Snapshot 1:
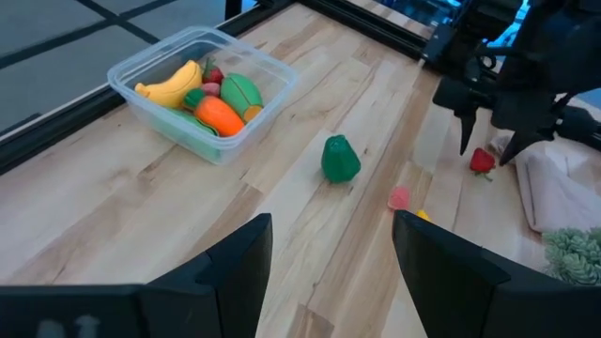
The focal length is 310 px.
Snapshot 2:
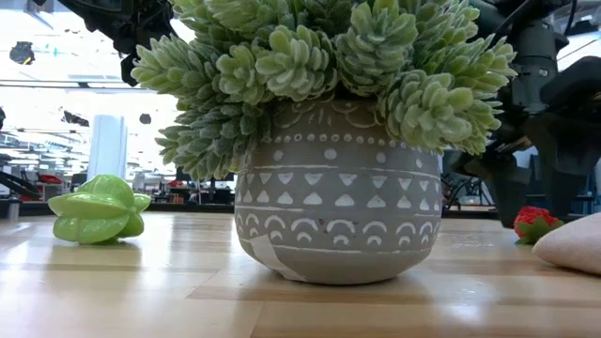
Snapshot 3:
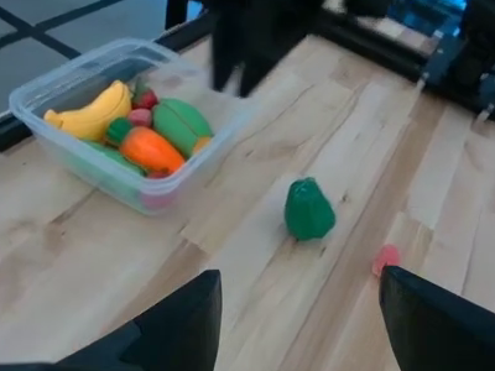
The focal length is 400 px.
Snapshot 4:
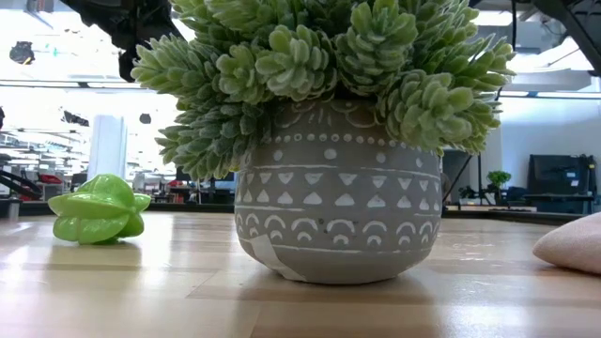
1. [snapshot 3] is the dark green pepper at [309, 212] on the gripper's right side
Yes
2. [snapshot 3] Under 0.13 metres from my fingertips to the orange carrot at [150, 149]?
No
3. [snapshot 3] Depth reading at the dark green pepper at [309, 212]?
0.365 metres
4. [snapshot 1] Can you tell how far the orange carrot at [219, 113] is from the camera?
0.372 metres
